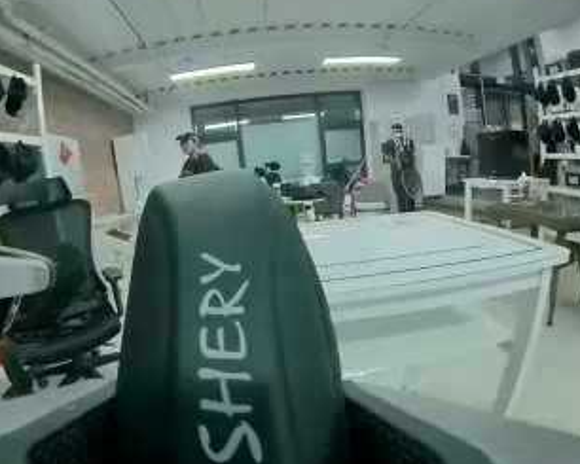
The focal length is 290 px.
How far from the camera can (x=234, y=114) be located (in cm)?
487.9

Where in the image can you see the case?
[222, 408]

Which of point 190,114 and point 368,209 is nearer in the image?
point 368,209

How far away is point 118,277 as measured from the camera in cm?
118.0

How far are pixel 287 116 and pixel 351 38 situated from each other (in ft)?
6.024

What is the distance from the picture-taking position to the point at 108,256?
251.7cm

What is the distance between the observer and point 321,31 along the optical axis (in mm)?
3449

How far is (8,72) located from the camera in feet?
3.467

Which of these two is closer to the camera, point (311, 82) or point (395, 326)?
point (395, 326)

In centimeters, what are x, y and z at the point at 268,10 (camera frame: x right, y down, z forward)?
(-16.3, -256.9, 284.9)

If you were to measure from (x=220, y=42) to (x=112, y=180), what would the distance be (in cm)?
254.3

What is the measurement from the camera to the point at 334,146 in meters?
5.291

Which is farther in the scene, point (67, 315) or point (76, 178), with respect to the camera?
point (76, 178)

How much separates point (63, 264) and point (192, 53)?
3.260 meters

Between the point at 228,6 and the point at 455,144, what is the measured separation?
16.532 ft

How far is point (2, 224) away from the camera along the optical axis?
40.36 inches

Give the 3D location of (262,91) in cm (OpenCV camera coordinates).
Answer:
(-43.8, -253.5, 486.1)

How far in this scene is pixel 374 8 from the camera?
9.847ft
